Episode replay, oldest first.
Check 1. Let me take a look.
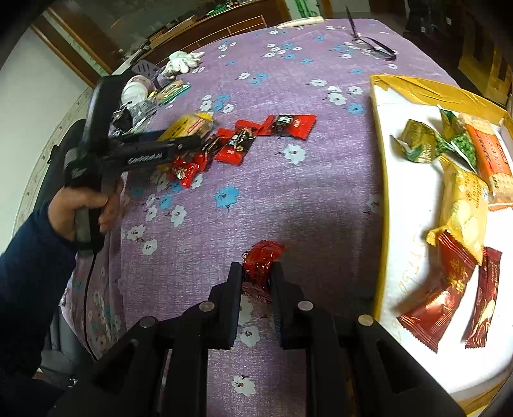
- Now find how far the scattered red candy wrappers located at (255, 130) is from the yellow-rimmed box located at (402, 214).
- Close to 176 mm.
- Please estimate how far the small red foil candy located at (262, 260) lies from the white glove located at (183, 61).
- I get 584 mm.
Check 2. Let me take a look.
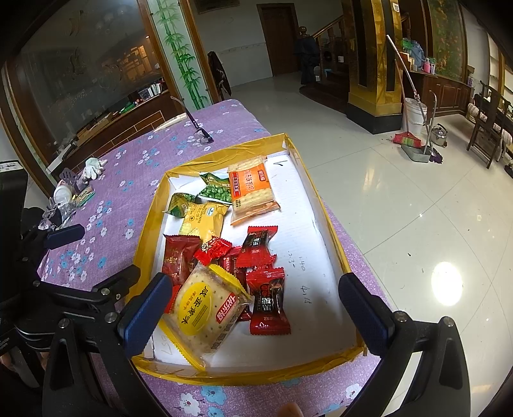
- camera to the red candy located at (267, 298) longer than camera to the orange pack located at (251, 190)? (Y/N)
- N.
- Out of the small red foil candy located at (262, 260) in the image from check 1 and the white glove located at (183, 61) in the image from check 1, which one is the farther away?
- The white glove sits farther back.
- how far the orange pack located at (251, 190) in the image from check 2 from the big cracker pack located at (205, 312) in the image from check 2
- Roughly 166 mm.
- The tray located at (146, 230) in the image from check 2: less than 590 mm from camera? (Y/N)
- Y.
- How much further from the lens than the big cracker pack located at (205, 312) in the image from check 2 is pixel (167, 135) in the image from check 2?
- Around 404 mm, I think.
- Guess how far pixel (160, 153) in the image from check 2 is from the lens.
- Roughly 504 mm.
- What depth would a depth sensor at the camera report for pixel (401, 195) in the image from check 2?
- Close to 1135 mm.
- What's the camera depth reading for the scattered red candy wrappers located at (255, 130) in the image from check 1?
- It's about 213 mm away.
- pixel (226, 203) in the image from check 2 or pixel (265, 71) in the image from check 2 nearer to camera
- Pixel (226, 203) in the image from check 2 is closer to the camera.
